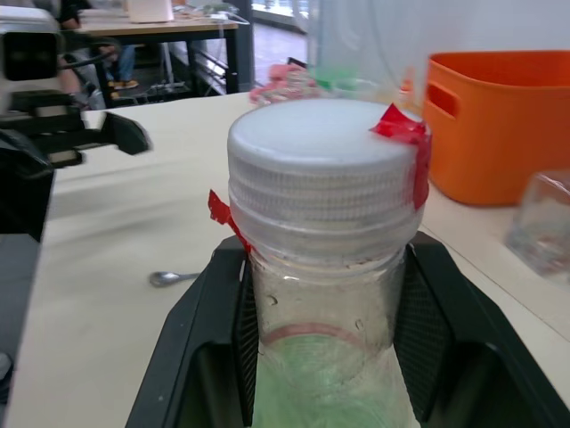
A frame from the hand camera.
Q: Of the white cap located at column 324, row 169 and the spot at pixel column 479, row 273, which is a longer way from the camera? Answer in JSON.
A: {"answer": "spot at pixel column 479, row 273"}
